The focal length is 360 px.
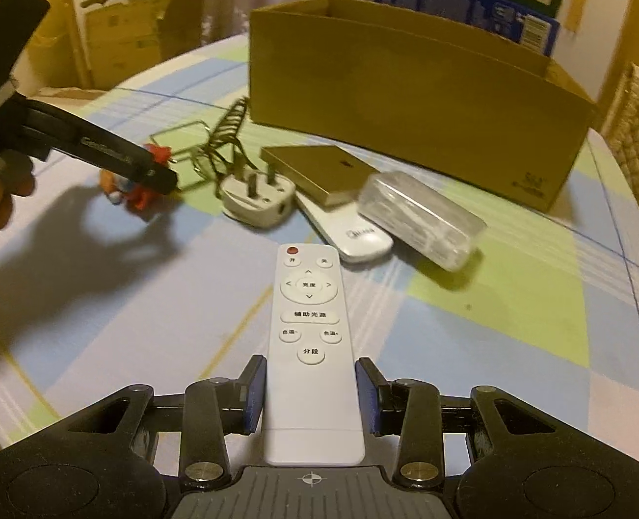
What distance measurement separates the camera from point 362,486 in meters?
0.05

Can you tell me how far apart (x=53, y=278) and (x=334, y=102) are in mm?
289

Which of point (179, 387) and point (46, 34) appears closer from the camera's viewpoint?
point (179, 387)

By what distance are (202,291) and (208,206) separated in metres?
0.09

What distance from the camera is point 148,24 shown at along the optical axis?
3.103 ft

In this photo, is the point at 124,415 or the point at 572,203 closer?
the point at 124,415

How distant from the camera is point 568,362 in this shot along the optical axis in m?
0.20

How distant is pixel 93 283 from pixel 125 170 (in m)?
0.08

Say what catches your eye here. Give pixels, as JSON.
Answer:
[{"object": "toy", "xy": [140, 194]}]

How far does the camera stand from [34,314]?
0.19m

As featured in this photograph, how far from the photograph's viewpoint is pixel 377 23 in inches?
17.16

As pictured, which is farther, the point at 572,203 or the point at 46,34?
the point at 46,34

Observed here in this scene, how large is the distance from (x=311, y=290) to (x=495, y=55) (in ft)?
1.46

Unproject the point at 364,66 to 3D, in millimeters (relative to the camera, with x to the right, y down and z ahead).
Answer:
(41, -174, 299)

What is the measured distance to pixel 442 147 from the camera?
325 millimetres

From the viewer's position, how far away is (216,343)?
19.3 centimetres

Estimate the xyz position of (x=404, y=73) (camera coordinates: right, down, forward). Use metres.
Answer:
(0.075, -0.164, 0.289)

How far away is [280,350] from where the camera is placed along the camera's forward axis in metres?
0.14
